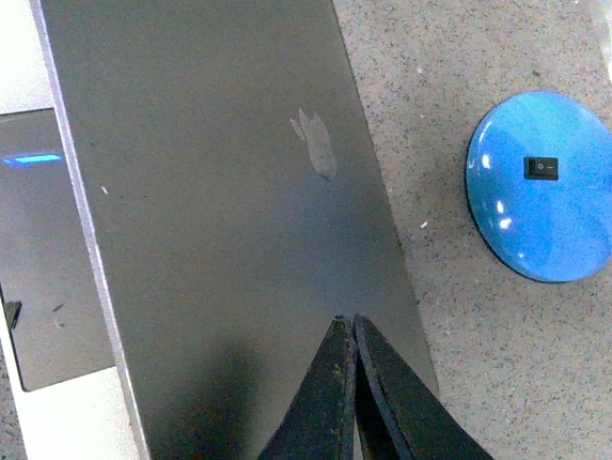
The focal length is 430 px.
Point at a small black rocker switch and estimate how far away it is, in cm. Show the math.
Pixel: (542, 168)
Edges: (524, 169), (558, 169)
Size in the image = 558 − 524 = 34 px
True size ≈ 2.2 cm
Depth = focal length × true size ÷ size in the image = 430 × 2.2 ÷ 34 = 27.8 cm
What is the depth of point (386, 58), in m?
0.29
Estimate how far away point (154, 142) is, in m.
0.10
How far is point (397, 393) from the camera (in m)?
0.07
